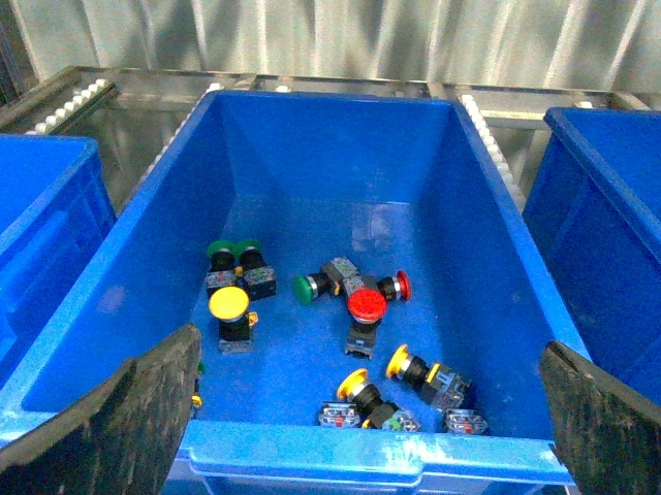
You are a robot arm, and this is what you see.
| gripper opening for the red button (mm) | 42 |
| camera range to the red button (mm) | 436 |
